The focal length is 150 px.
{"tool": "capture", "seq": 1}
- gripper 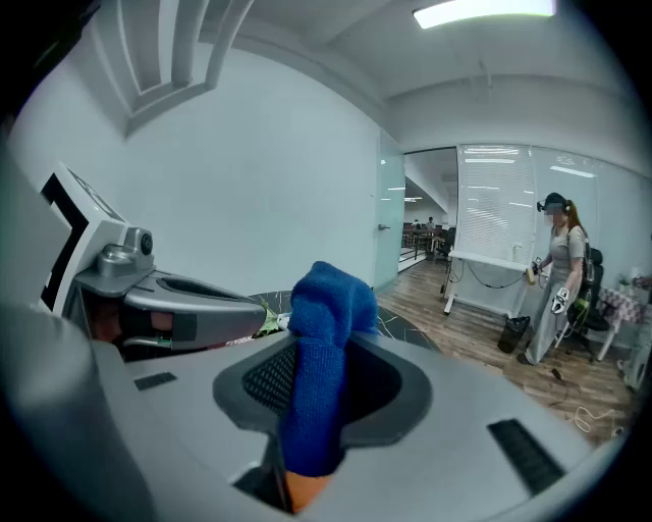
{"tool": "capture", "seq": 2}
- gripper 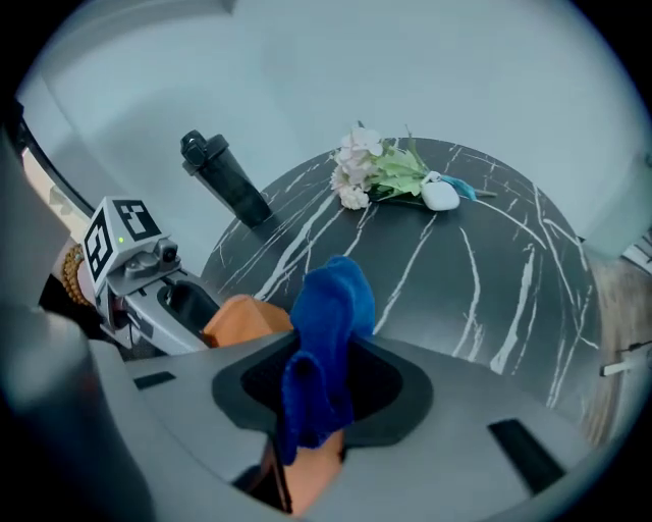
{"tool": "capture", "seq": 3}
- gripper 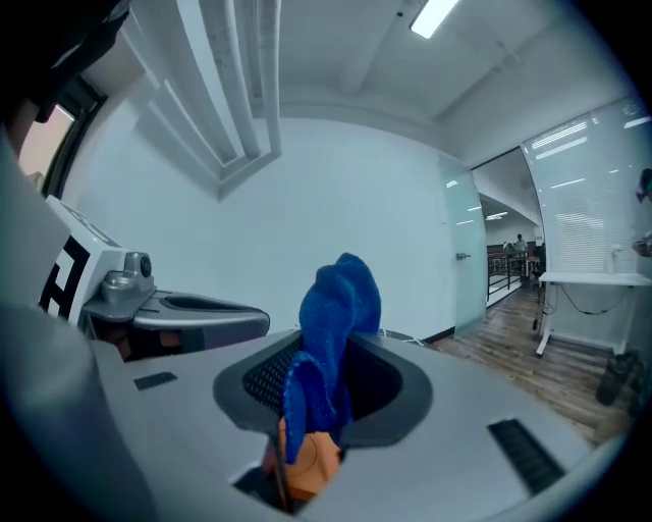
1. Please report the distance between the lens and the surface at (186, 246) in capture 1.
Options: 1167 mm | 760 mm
760 mm
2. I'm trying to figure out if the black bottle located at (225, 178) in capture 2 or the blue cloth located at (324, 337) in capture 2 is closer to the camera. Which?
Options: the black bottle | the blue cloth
the blue cloth
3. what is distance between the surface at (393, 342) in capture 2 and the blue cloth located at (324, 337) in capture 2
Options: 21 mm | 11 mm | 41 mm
41 mm
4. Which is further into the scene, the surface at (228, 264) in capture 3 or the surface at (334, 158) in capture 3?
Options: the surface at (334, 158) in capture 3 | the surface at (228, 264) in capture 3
the surface at (334, 158) in capture 3
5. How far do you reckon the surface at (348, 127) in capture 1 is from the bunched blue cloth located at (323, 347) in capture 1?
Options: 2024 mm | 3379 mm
2024 mm
